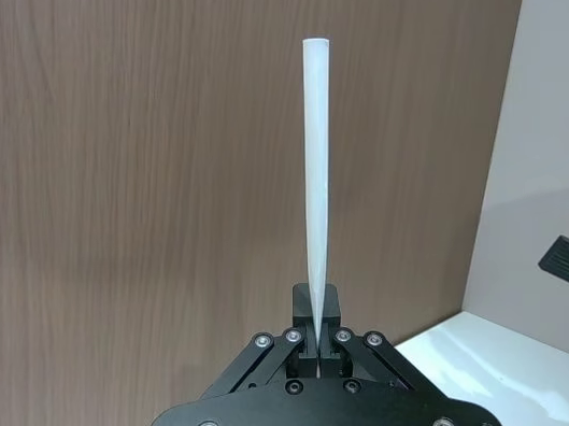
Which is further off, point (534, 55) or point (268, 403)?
point (534, 55)
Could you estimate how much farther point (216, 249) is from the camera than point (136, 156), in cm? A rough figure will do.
roughly 7 centimetres
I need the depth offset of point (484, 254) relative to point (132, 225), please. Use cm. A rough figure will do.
roughly 42 centimetres
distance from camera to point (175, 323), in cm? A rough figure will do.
roughly 35 centimetres
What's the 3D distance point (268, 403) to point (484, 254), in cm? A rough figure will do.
roughly 71 centimetres
